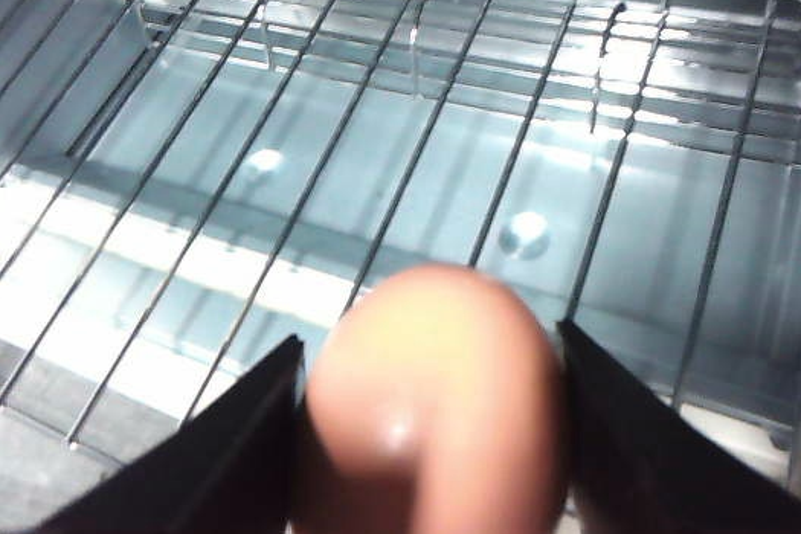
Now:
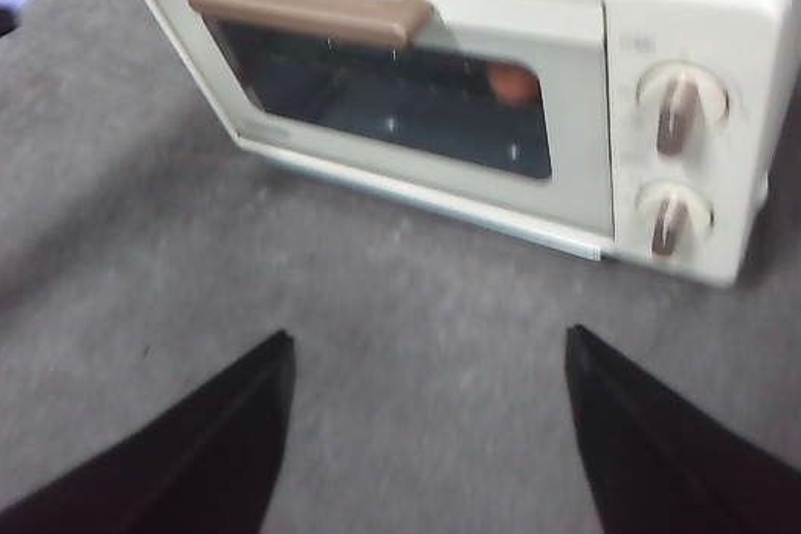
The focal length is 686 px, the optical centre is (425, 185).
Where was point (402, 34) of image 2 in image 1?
out of view
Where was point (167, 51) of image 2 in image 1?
out of view
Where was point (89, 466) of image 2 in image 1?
on the gripper
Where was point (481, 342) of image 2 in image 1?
out of view
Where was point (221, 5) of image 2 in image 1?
out of view
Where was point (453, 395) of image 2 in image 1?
out of view
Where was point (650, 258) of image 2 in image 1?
out of view
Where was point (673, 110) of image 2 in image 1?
out of view
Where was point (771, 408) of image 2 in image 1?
out of view
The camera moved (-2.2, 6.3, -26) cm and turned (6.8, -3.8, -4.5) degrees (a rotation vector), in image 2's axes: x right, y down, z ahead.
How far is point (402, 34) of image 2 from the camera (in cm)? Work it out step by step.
In image 1: out of view, so can't triangulate
Depth ≈ 30.3 cm
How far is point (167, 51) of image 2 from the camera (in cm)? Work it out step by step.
In image 1: out of view, so can't triangulate
Depth ≈ 68.1 cm
